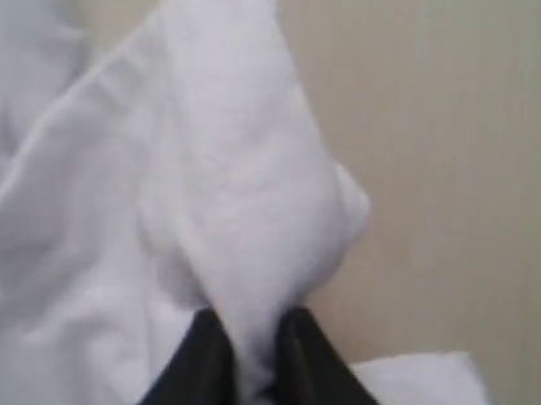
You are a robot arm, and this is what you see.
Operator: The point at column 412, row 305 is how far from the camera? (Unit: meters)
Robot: 0.191m.
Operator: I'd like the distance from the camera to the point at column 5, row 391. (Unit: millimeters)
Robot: 153mm.
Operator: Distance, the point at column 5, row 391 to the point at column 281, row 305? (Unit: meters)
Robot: 0.074m.
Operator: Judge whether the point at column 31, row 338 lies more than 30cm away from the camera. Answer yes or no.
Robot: No.
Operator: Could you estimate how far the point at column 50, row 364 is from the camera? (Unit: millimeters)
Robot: 154mm.
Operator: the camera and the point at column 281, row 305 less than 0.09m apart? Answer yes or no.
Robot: No.
